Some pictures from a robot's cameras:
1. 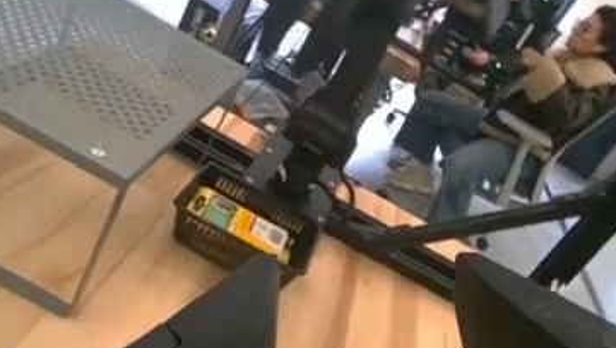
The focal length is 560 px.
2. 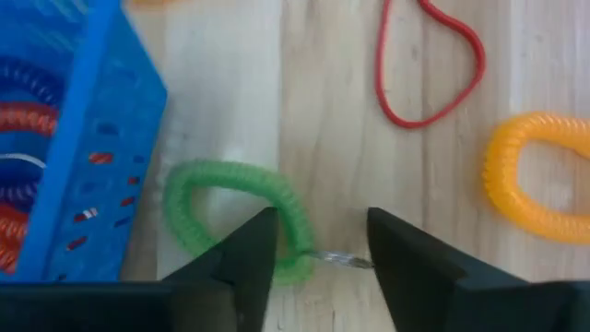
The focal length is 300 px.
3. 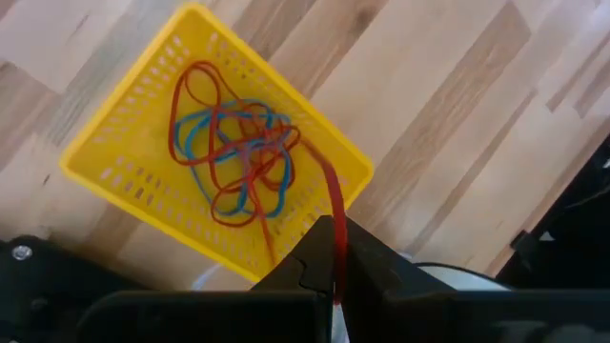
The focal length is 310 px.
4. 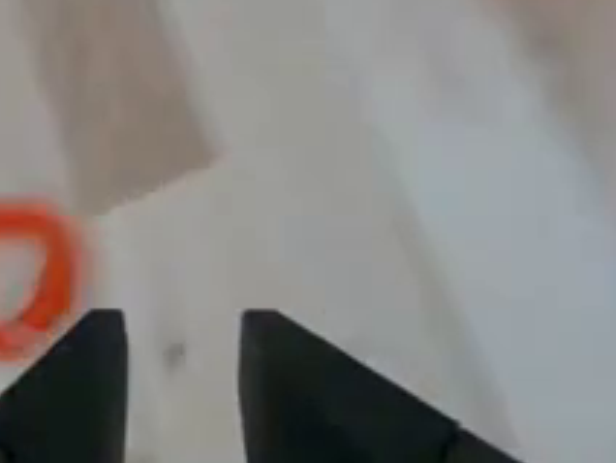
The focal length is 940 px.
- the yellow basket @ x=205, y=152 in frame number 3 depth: 23 cm.
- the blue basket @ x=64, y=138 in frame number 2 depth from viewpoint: 6 cm.
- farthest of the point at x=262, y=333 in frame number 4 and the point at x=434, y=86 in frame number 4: The point at x=434, y=86 in frame number 4.
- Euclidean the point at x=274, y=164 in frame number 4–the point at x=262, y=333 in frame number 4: 18 cm.
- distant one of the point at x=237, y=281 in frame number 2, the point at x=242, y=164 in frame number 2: The point at x=242, y=164 in frame number 2.
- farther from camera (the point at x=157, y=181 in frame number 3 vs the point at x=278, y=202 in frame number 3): The point at x=278, y=202 in frame number 3.
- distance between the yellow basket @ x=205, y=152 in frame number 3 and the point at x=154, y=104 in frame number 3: 5 cm.
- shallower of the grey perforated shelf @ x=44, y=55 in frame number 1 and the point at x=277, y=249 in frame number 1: The grey perforated shelf @ x=44, y=55 in frame number 1.
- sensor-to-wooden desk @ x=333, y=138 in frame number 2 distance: 10 cm.
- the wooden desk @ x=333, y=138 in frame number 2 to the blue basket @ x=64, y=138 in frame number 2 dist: 7 cm.
